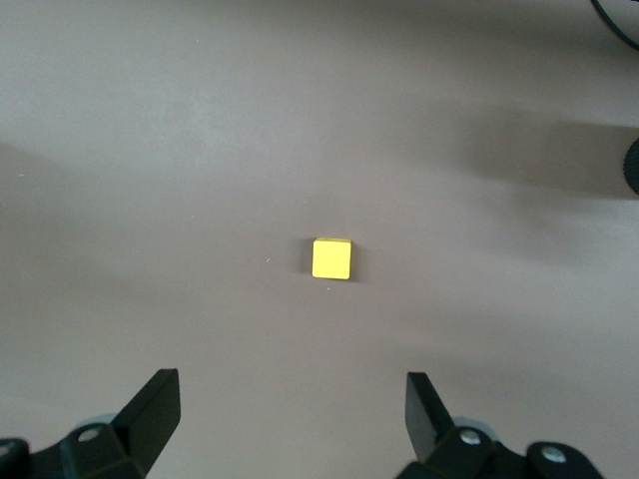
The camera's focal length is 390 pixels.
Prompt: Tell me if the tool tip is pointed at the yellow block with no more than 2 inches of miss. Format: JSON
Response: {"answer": true}

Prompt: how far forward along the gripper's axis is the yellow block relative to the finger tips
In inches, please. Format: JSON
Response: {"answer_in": 14.2}

